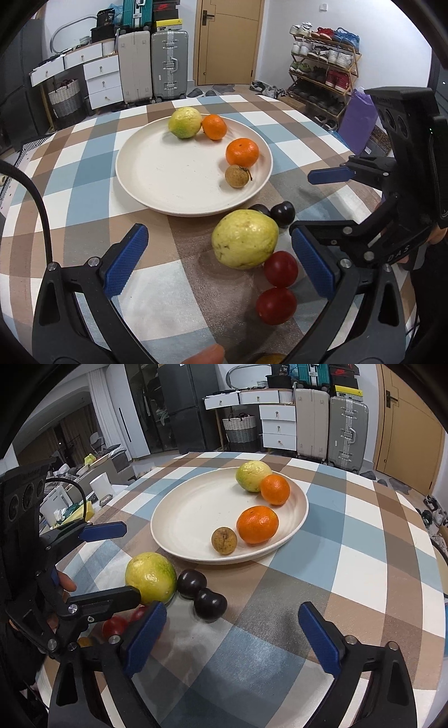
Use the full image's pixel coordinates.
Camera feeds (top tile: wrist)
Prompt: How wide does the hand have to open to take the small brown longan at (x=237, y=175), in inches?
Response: Approx. 1.2 inches

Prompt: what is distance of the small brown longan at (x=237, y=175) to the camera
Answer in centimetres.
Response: Approx. 20.9 centimetres

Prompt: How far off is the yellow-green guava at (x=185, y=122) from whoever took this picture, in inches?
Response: Approx. 10.4 inches

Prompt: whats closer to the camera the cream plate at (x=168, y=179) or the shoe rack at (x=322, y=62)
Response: The cream plate

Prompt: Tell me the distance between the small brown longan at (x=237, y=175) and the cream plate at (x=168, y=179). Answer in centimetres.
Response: Approx. 9.2 centimetres

